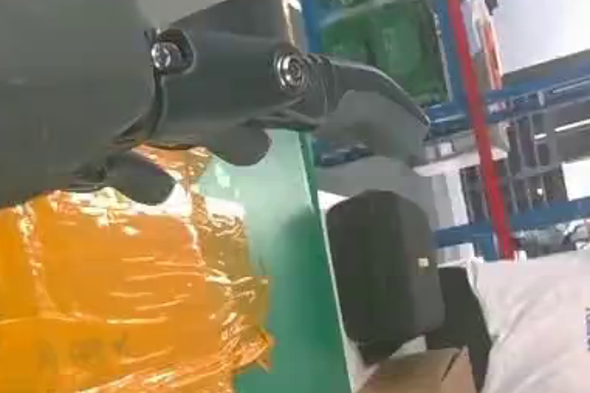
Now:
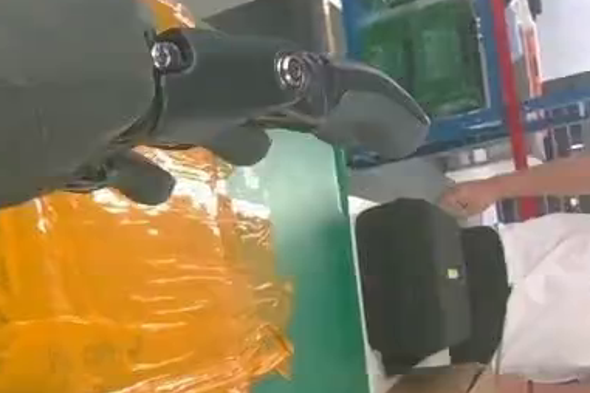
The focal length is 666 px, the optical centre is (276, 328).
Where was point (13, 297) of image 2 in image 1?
[0, 296]
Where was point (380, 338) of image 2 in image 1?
[355, 326]
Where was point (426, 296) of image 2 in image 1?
[398, 284]
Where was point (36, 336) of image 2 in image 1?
[24, 334]
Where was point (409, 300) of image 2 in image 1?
[383, 290]
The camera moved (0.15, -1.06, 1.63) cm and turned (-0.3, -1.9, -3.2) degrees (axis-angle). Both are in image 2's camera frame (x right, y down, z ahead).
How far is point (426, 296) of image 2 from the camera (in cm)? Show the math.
In image 1: (398, 284)
Lens distortion: small
With the camera's turn undone = (398, 284) rotated by (0.3, 1.9, 3.2) degrees = (423, 288)
Parallax in y = 288 - 296 = -8 px, too small to triangulate
Depth by eye ≈ 87.3 cm
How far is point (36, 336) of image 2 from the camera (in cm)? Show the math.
In image 1: (24, 334)
Lens distortion: small
With the camera's turn undone = (24, 334) rotated by (0.3, 1.9, 3.2) degrees = (49, 317)
Parallax in y = 317 - 336 = -19 px
Pixels from centre = 317 - 328 = -11 px
Depth = (focal length × move down - pixels from centre × move ahead) / parallax = (666 × (-1.06) - (-11) × 1.63) / (-19) = (-705.96 - (-17.93)) / (-19) = -688.03 / (-19) = 36.2 cm
